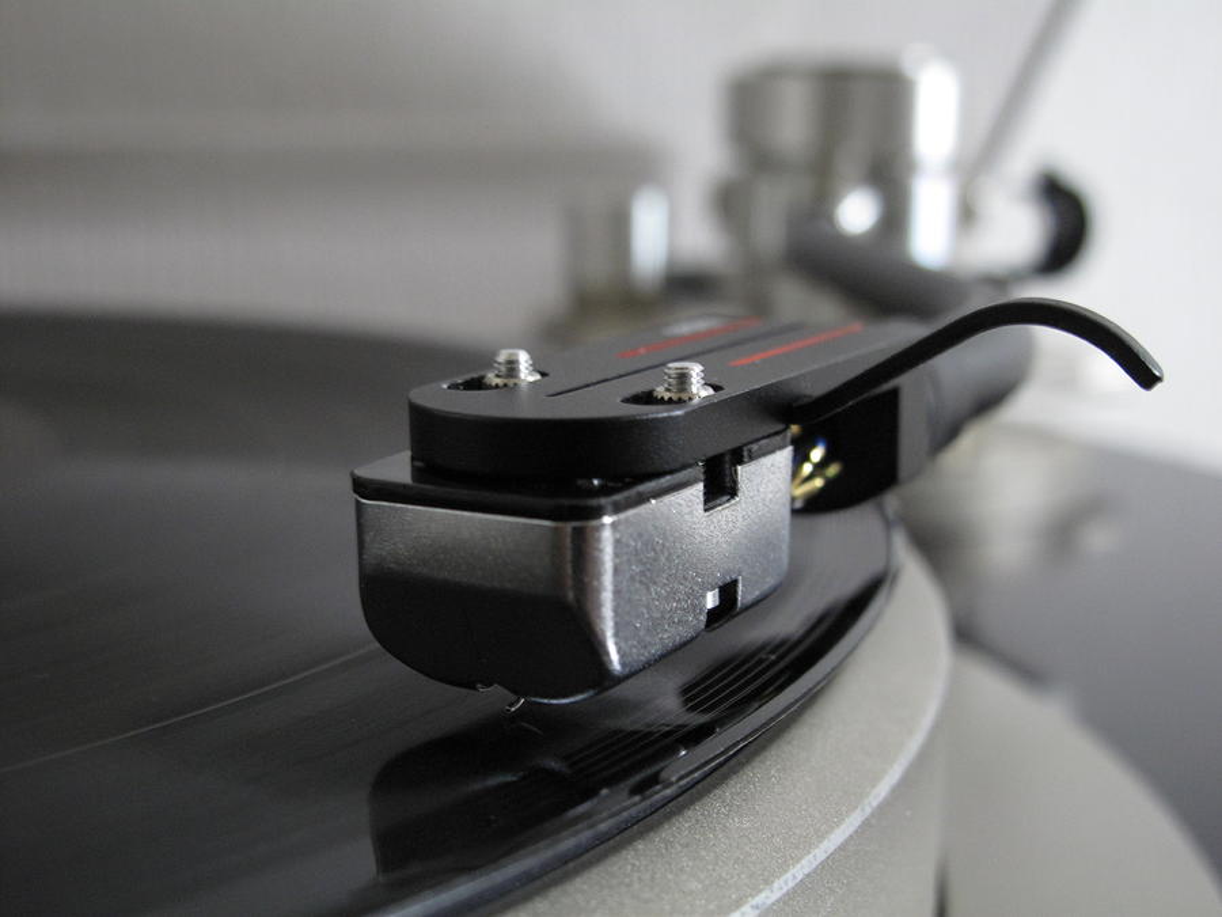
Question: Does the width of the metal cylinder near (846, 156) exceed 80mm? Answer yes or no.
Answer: no

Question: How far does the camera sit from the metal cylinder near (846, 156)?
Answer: The camera is 35.7cm from the metal cylinder near (846, 156).

